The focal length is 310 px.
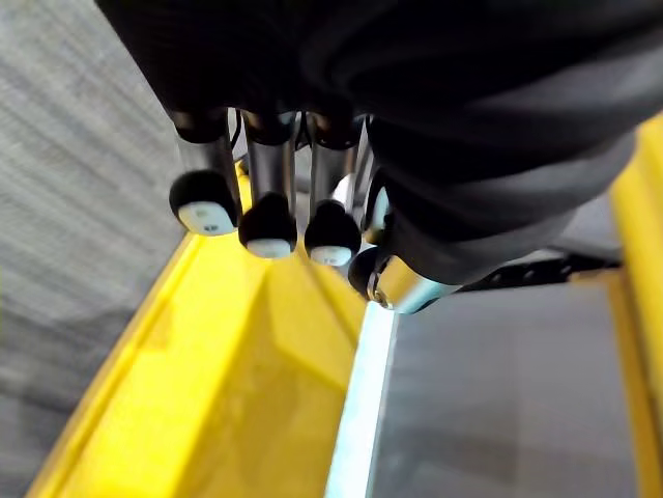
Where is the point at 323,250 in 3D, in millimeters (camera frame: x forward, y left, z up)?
(120, 6, 4)

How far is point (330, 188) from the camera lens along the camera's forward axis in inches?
4.78

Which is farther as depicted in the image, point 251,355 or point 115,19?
point 251,355

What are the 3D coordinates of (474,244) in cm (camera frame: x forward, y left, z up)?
(7.0, -3.0, 0.4)

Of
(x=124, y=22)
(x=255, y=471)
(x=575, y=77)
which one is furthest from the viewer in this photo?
(x=255, y=471)

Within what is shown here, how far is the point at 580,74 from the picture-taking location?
4.4 cm

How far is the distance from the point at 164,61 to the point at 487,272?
9.3 centimetres

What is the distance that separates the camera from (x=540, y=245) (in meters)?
0.071

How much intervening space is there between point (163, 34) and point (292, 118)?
47 millimetres

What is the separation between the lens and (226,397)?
45.2 centimetres

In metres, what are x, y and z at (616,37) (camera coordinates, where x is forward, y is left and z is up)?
(0.042, -0.038, 0.030)

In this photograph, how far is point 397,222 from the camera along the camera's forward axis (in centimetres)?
8.7

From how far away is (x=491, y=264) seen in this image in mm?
76

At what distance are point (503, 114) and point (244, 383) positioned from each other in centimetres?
50.3

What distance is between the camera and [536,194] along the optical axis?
0.056m

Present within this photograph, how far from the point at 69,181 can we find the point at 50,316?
0.220m

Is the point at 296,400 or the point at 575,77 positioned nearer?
the point at 575,77

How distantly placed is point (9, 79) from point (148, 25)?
666mm

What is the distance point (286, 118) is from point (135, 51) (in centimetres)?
4.3

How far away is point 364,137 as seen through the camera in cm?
13.0

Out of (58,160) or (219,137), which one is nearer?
(219,137)

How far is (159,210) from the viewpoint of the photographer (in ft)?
1.962

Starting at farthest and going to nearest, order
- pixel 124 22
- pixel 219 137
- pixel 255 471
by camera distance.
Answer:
pixel 255 471, pixel 219 137, pixel 124 22
